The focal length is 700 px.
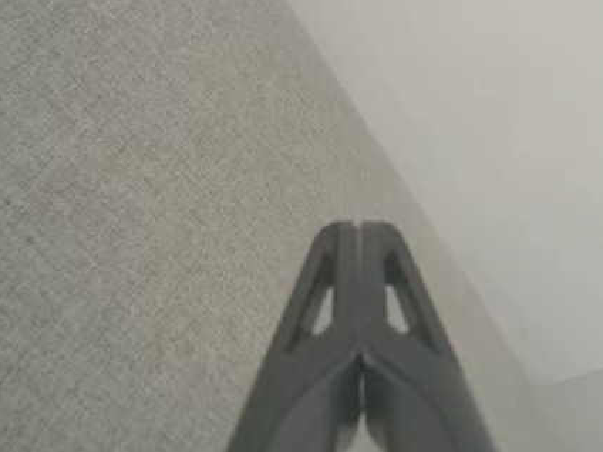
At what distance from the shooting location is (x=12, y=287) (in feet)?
0.63

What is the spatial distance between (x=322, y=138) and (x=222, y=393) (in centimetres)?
16.9

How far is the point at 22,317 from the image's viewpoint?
191mm

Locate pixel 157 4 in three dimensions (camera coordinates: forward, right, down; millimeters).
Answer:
(289, -62, -93)

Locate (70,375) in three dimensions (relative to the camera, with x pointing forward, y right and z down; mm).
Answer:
(198, -61, 39)

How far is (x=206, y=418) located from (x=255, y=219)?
0.08 m

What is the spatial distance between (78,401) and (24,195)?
58 millimetres

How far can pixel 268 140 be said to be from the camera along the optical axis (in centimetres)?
31.8

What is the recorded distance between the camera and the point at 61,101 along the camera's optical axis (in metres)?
0.23

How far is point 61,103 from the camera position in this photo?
0.740 ft

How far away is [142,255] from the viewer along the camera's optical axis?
9.04 inches

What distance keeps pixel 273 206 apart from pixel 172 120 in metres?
0.06

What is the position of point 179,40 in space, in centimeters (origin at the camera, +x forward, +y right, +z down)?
(29.2, -5.3, -7.9)

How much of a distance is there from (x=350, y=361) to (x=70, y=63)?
0.626 ft

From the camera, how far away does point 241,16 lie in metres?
0.35

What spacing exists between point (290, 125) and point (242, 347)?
13.0cm

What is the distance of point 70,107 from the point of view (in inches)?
8.98

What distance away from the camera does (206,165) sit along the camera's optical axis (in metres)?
0.27
